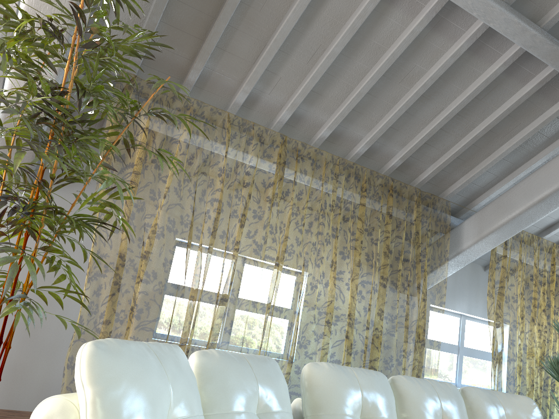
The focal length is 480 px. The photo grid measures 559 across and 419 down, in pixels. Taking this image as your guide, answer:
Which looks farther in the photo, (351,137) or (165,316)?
(165,316)

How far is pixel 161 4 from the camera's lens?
3.30 metres

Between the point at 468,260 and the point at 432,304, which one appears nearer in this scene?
the point at 468,260

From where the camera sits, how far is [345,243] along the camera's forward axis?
983 cm

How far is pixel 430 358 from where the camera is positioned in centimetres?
979

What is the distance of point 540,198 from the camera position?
4477 millimetres

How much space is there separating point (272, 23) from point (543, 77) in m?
2.30

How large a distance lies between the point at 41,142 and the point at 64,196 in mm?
2190

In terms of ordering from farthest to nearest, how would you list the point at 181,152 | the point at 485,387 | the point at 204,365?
1. the point at 181,152
2. the point at 485,387
3. the point at 204,365

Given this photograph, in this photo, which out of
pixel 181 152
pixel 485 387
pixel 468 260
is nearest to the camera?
pixel 468 260

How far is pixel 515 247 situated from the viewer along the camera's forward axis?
10829mm

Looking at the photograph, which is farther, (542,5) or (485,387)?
(485,387)

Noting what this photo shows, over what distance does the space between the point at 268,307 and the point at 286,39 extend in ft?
31.5

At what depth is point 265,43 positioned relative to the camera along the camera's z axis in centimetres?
366

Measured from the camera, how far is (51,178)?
6.71 ft

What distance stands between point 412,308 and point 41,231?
28.1ft

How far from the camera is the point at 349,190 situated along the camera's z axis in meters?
9.70

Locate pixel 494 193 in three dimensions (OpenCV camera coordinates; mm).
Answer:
(2308, -173, 5187)

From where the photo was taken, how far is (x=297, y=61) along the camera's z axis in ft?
12.5

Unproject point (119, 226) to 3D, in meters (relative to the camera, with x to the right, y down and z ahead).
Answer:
(-3.11, 0.33, 9.39)

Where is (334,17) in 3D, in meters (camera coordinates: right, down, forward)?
(0.40, -1.40, 3.53)

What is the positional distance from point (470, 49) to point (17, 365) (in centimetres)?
432

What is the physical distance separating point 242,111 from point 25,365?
2.68 metres
